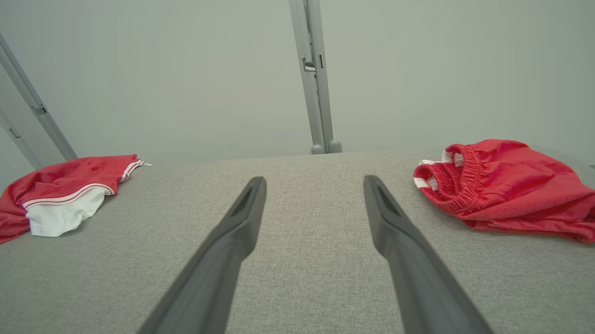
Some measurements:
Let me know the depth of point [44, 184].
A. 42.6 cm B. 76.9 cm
A
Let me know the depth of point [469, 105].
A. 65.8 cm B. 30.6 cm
A
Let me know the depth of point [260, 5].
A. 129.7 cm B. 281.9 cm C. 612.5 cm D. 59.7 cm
D
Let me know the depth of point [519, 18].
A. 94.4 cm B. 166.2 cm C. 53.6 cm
C
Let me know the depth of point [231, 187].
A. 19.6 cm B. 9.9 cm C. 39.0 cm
C
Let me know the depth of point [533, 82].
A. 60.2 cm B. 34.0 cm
A
